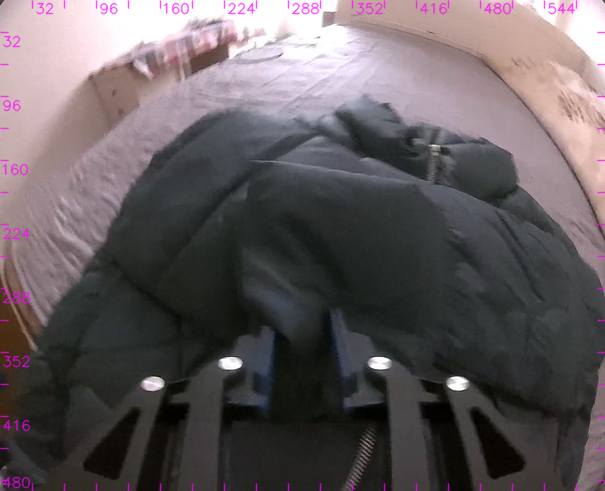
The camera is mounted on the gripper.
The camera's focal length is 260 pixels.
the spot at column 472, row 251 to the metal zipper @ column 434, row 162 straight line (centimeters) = 11.1
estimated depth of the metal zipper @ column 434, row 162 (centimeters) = 23.5
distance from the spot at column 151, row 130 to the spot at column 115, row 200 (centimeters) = 17.3
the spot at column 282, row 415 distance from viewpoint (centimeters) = 11.3
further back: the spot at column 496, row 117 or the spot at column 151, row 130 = spot at column 496, row 117
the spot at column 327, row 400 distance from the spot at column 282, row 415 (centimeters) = 2.5
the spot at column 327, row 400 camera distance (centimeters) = 11.2
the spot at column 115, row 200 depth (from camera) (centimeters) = 25.9
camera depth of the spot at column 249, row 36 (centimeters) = 143.2
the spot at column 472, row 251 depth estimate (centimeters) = 17.0
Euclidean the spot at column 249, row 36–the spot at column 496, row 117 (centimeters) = 181.1
